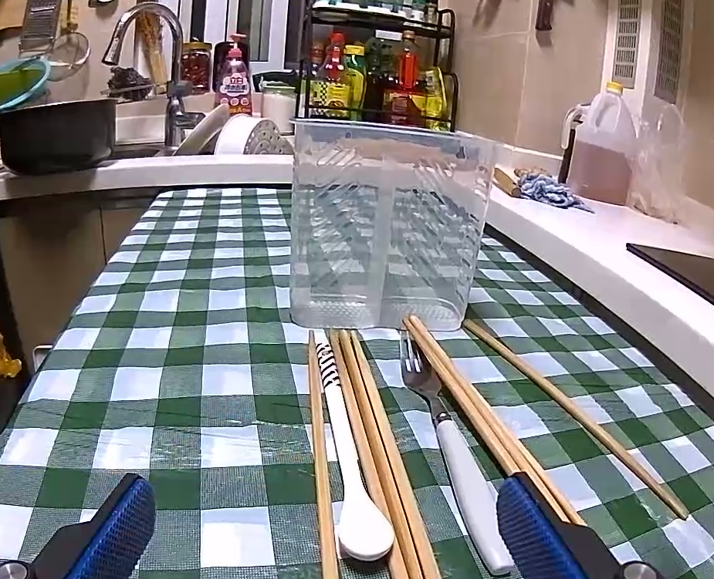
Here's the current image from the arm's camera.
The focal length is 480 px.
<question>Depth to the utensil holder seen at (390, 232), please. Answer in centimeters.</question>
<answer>34.2 cm.</answer>
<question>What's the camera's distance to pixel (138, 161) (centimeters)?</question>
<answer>76.1 cm.</answer>
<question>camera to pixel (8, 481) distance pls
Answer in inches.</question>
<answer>6.9 in.</answer>
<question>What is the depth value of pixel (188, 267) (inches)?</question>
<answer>17.5 in.</answer>
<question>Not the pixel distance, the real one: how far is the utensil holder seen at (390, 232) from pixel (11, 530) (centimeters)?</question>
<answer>30.0 cm.</answer>
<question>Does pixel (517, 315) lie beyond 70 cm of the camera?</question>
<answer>Nope.</answer>
